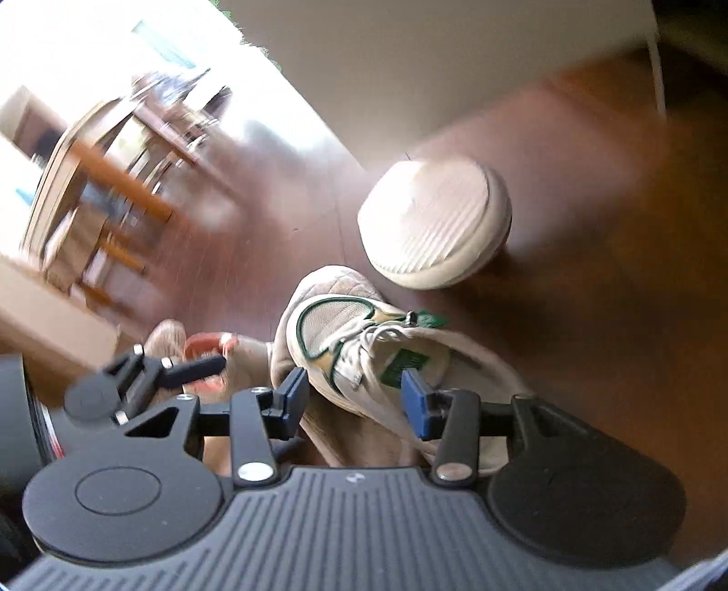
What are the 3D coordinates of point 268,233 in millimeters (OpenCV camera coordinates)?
(-165, -126, 656)

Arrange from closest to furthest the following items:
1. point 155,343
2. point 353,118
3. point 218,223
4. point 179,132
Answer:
point 353,118, point 155,343, point 218,223, point 179,132

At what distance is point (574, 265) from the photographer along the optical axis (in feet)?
0.89

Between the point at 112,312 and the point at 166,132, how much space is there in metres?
1.17

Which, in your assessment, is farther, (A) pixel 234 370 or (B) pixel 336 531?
(A) pixel 234 370

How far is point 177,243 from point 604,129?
1.23 metres

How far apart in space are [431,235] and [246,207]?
0.68m

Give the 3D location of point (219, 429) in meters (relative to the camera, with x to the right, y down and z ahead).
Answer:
(-0.036, 0.036, 0.081)

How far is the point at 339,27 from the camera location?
202 millimetres

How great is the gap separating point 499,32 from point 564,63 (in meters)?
0.08

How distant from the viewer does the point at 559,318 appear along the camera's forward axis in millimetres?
262

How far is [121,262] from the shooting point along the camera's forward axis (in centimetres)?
124.4

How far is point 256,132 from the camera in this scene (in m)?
1.16

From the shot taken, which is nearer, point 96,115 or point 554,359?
point 554,359

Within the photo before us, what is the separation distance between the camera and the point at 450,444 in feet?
0.22

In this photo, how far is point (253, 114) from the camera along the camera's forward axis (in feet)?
4.54

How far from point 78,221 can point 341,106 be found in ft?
4.48

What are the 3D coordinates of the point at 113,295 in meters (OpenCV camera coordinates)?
(-1.290, -0.004, 1.508)

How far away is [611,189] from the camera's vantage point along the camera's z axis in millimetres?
273

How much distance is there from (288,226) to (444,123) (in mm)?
399

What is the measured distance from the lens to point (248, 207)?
2.604 ft

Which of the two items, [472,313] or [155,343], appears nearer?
[472,313]

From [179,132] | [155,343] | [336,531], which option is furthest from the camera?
[179,132]
